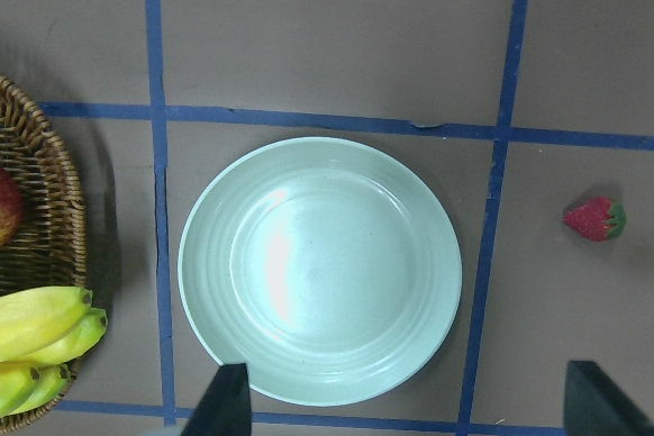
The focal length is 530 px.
Question: Could the fingertips reach the round pale mint-green plate at column 320, row 265 by traveling at most 10 cm in a straight line? (Y/N)
Answer: N

Question: I'm trying to figure out the layout here. Is the basket at column 46, row 254 on the left or the right of the round pale mint-green plate at column 320, row 265 in the photo?
Answer: left

